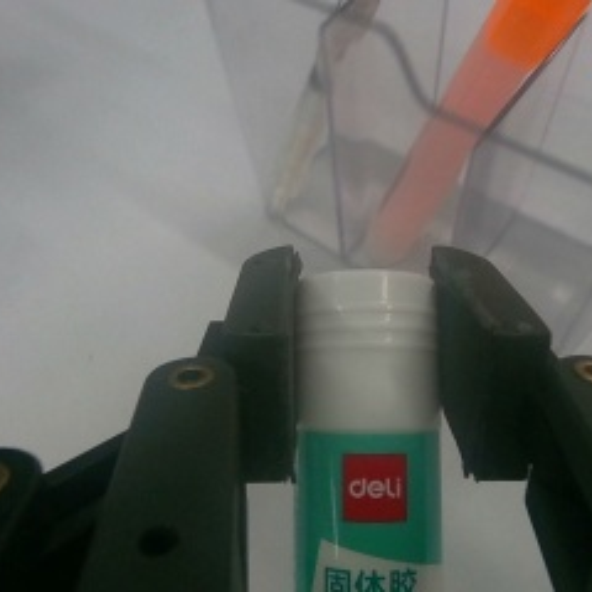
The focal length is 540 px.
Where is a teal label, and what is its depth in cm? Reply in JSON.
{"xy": [366, 474], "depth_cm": 8.5}
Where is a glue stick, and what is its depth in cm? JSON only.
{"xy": [366, 390], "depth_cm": 8.8}
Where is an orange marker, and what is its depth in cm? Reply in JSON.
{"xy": [526, 28], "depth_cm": 12.5}
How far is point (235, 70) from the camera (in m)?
0.15
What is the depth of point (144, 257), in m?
0.21
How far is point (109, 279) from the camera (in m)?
0.21
